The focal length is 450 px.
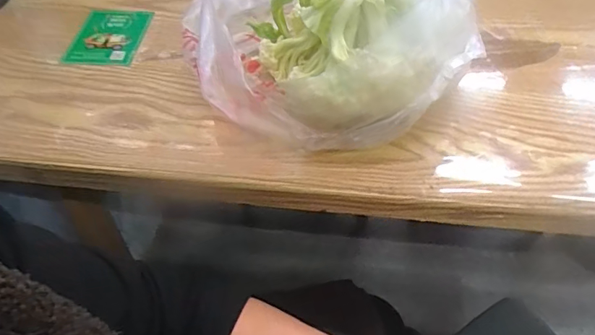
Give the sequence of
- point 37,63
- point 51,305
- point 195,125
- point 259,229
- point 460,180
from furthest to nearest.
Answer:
1. point 259,229
2. point 37,63
3. point 195,125
4. point 460,180
5. point 51,305

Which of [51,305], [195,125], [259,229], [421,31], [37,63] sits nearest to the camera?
[51,305]

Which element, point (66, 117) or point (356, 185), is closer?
point (356, 185)

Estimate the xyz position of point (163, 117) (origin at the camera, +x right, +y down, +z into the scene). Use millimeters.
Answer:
(-127, -49, 450)

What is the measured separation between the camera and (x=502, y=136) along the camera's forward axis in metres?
0.41

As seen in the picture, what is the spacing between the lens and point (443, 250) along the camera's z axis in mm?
1114

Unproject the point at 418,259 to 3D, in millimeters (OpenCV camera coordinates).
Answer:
(310, 233, 1115)

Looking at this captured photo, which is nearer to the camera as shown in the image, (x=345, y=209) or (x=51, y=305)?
(x=51, y=305)

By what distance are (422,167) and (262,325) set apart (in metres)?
0.20

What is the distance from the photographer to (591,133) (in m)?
0.41

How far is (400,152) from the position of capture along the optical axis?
15.95 inches

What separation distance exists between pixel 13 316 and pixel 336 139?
0.833 feet

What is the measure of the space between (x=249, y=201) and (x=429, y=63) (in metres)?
0.20

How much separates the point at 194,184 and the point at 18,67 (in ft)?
0.80

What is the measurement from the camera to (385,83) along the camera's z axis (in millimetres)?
355

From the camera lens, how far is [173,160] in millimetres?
414

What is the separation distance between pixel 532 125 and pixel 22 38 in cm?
55.5

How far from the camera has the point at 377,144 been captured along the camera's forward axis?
40.0cm

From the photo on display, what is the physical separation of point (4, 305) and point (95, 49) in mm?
368

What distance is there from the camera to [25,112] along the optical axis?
18.01 inches

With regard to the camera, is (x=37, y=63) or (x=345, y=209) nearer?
(x=345, y=209)

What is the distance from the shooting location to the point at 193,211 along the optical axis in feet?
3.78

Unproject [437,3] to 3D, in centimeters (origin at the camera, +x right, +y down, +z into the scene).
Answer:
(11.9, -14.0, 36.1)
